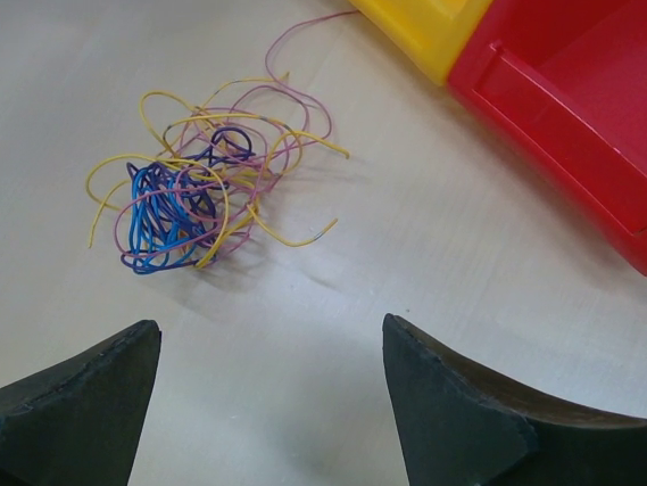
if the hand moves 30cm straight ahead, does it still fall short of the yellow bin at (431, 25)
No
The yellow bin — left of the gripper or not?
No
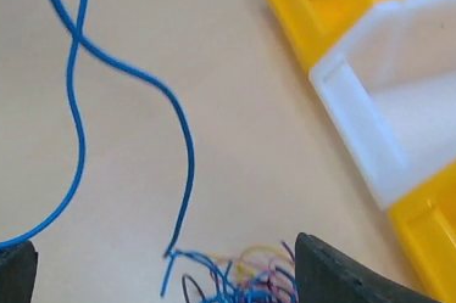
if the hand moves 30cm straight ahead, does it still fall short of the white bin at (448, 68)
No
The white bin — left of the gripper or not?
No
